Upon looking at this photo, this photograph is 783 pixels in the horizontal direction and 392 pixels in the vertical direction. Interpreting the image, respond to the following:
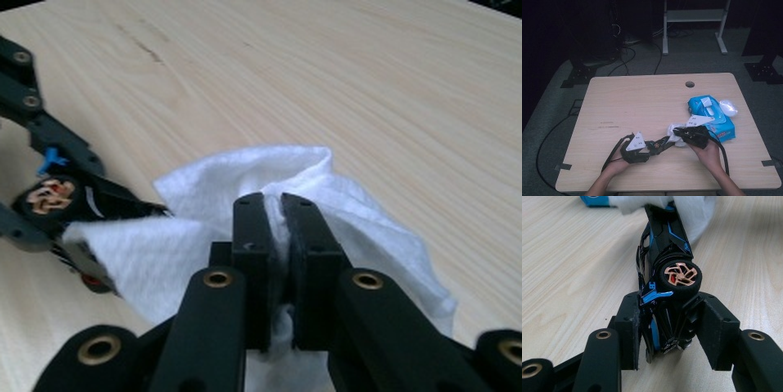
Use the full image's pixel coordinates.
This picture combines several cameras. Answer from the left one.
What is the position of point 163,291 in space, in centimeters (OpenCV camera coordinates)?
(-2.8, 2.8, 10.2)

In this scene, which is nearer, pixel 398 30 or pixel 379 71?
pixel 379 71

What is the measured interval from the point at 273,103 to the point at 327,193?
186 mm

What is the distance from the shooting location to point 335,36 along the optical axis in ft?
1.149

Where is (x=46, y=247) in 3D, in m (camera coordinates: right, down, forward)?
(-0.084, 0.020, 0.133)

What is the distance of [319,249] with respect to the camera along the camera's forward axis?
7.5 cm

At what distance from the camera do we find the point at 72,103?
271 mm

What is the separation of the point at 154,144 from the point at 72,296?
115mm

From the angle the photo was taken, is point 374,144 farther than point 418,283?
Yes

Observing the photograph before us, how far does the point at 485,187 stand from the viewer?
22.9 centimetres

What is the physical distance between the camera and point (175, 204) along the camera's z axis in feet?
0.381

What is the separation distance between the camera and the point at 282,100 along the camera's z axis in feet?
0.920

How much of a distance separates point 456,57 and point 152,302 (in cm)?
34.3

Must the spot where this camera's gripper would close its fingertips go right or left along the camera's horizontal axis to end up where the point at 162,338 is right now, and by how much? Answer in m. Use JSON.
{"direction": "left", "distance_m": 0.018}

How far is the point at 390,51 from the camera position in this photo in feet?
1.095

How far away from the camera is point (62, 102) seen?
0.890ft

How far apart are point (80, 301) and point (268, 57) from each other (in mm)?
253

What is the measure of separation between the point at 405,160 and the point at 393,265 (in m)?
0.162

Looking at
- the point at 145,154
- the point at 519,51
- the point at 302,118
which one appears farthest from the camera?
the point at 519,51

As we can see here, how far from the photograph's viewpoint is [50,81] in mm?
291

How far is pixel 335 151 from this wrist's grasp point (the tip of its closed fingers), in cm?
14.6

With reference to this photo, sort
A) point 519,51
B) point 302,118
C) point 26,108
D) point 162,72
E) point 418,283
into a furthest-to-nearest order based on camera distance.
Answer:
1. point 519,51
2. point 162,72
3. point 302,118
4. point 26,108
5. point 418,283

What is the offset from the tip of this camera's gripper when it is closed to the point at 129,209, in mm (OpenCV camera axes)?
(-59, 0, 39)

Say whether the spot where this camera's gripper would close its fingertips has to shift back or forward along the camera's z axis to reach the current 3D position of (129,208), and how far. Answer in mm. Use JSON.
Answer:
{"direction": "forward", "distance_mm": 39}

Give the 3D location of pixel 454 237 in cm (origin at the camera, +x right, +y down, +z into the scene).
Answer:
(10.7, 2.3, 20.3)

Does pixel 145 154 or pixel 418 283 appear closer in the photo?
pixel 418 283

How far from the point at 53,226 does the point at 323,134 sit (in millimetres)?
185
